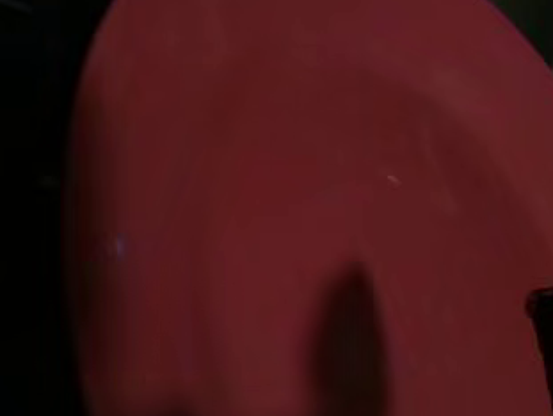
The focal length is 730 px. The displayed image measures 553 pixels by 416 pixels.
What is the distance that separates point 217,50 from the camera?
0.483ft

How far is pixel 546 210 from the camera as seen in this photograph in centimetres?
22.6

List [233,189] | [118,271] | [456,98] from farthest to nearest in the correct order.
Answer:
[456,98], [233,189], [118,271]

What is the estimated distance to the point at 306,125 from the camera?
6.63 inches

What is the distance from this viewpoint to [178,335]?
0.11 metres

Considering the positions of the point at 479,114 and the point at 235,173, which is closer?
the point at 235,173

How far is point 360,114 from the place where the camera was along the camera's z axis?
0.603 ft

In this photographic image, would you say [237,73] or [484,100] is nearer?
[237,73]

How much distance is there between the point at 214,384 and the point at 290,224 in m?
0.05

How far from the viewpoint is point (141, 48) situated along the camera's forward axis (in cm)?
12.4

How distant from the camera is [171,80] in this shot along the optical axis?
13.1 centimetres

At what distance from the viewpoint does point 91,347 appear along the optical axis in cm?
9.4

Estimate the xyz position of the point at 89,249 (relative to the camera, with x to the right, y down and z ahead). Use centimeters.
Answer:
(-2.7, 0.6, 10.4)

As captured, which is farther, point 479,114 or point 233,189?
point 479,114

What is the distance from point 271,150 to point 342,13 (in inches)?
1.89

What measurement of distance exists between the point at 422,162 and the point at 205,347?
0.329ft

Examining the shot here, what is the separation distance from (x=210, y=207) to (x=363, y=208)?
0.05 meters

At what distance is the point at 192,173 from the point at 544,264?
0.13 m

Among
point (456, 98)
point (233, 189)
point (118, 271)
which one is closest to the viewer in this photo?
point (118, 271)

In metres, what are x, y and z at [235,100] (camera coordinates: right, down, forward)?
(-0.009, -0.022, 0.150)

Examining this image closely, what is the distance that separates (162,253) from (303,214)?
0.05 m

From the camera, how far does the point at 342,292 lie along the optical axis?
0.16 metres

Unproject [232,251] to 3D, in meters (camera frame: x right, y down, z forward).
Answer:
(-0.009, 0.009, 0.141)
